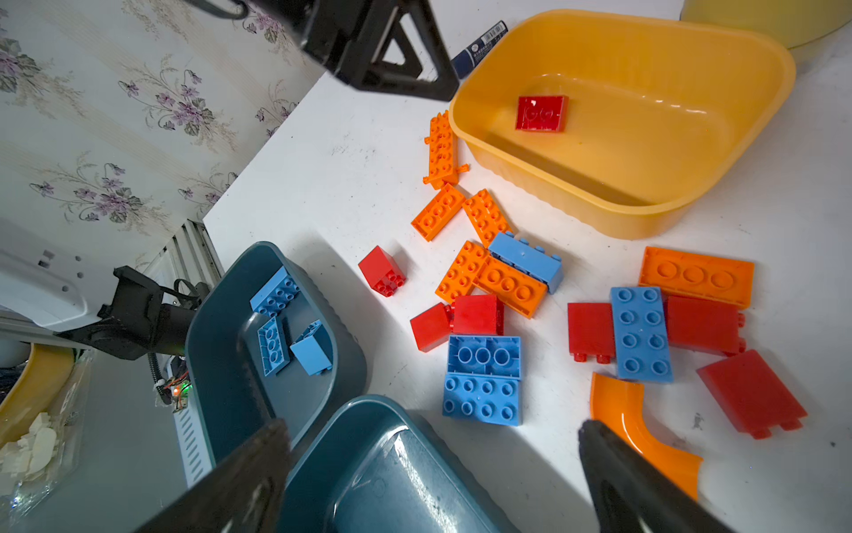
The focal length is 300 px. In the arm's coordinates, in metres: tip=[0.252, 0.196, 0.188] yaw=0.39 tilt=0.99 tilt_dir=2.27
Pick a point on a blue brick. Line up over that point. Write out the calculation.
Blue brick: pixel (643, 358)
Going straight down, the gripper lands at: (517, 425)
Error right in the picture ≈ 0.092 m
Error up in the picture ≈ 0.040 m
Picture right, in the arm's axes = (cos(yaw), sin(yaw)) = (cos(0.39), sin(0.39)) = (0.925, 0.380)
Picture up, in the arm's axes = (-sin(yaw), cos(yaw)) = (-0.380, 0.925)
Move = error right × picture right + error up × picture up = 0.092 × (0.925, 0.380) + 0.040 × (-0.380, 0.925) = (0.070, 0.072) m
New position = tip + move = (0.252, 0.196) + (0.070, 0.072) = (0.322, 0.268) m
Distance to move = √(0.070² + 0.072²) = 0.100 m
Lined up already (within 0.02 m)? 0.100 ≥ 0.02, so no
